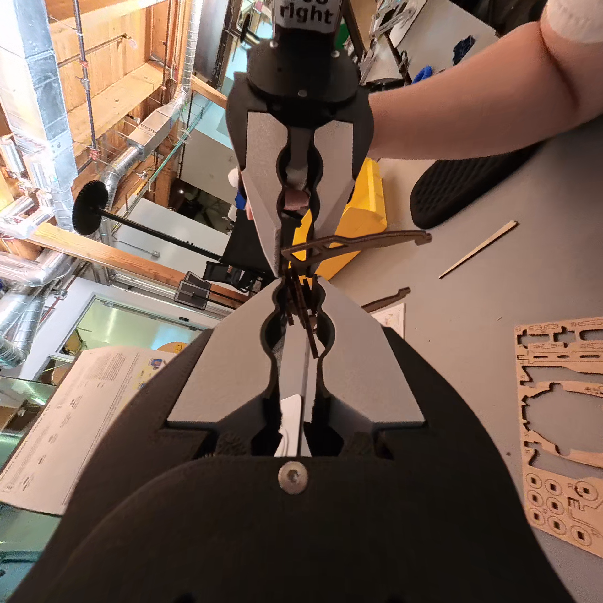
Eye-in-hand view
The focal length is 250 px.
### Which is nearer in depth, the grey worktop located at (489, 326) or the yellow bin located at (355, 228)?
The grey worktop is nearer the lens.

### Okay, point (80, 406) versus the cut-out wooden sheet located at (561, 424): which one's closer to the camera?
The cut-out wooden sheet located at (561, 424) is the nearer one.

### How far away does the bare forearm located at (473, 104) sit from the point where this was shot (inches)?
Roughly 9.8 inches from the viewpoint.

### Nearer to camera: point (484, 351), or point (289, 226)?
Point (484, 351) is closer to the camera.

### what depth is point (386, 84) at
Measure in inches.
30.2 inches from the camera.

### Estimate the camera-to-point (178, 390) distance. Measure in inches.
2.8 inches.

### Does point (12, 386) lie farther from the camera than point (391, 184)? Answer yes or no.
Yes.

